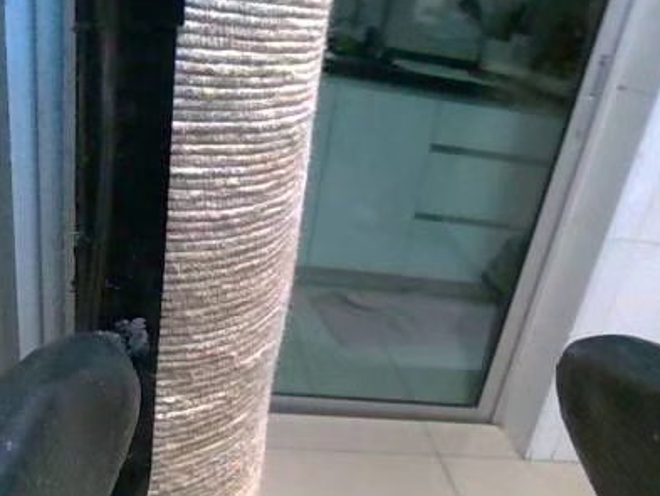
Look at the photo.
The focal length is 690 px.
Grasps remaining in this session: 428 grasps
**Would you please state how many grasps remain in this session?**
There are 428 grasps remaining in this session.

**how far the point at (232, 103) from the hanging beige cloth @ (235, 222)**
~18 mm

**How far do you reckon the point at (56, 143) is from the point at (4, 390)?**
~42 mm

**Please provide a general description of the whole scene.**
A beige, ribbed object stretches from the top to the bottom of the view beside a dark vertical surface. Behind it, a glass panel in a metal frame shows pale cabinets and a dark countertop. The floor is covered with light tiles, and parts of a gripper appear at the lower edges.

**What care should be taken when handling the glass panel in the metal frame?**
Avoid striking or pressing the glass

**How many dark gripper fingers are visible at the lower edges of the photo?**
Two gripper fingers

